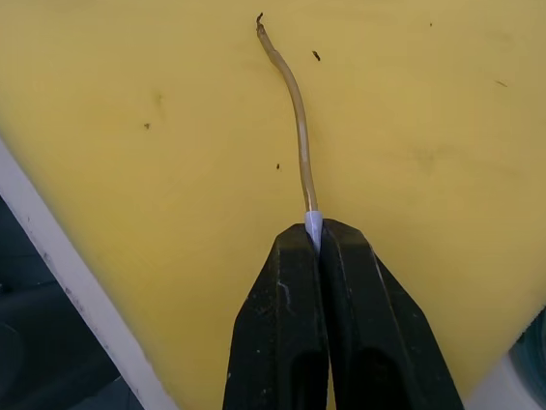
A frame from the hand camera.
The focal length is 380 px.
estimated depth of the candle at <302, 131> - 5.0 in.
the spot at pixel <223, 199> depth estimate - 4.8 in.
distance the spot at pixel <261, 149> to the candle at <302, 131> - 0.6 in.
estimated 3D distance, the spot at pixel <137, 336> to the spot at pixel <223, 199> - 1.9 in.
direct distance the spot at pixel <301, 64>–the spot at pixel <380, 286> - 3.9 in.
